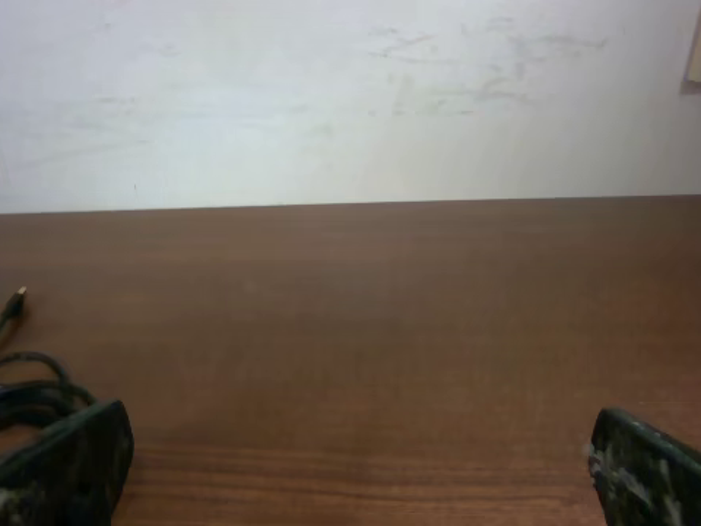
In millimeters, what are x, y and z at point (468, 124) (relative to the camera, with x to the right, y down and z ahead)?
(144, -169, 574)

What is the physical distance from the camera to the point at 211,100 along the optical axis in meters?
0.58

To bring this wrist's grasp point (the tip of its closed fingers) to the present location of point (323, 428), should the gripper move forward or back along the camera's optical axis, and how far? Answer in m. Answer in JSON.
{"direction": "forward", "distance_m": 0.215}

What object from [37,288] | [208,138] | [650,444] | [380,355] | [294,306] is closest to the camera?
[650,444]

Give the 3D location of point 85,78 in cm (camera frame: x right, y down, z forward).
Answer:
(-32.3, -22.6, 58.3)

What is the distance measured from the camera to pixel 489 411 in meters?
0.31

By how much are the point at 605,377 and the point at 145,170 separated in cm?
58.3

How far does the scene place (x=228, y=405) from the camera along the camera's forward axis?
1.098 ft

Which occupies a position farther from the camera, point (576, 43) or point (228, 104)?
point (228, 104)

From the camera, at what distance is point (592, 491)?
0.844 feet

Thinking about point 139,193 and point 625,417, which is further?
point 139,193

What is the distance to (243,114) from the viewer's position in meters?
0.59

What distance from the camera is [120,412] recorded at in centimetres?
9.2

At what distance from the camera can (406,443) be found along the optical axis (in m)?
0.30

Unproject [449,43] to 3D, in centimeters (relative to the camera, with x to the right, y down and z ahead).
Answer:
(11.2, -25.0, 53.3)

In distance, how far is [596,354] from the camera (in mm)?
352

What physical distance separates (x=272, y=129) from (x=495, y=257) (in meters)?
0.32

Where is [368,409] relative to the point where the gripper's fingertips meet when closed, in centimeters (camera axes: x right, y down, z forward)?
(1.0, 6.5, 22.7)

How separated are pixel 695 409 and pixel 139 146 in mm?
641

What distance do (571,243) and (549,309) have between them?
5.21 inches

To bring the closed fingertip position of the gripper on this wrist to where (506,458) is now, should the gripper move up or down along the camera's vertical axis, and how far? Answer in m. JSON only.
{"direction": "down", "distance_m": 0.082}

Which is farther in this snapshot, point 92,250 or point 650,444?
point 92,250

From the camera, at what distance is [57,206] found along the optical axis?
67.0cm

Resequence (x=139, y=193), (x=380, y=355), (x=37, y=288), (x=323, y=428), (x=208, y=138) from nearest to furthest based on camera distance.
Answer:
(x=323, y=428) < (x=380, y=355) < (x=37, y=288) < (x=208, y=138) < (x=139, y=193)

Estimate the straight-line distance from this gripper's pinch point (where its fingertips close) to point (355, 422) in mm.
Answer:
229

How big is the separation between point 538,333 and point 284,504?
0.23 metres

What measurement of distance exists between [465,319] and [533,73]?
0.32 meters
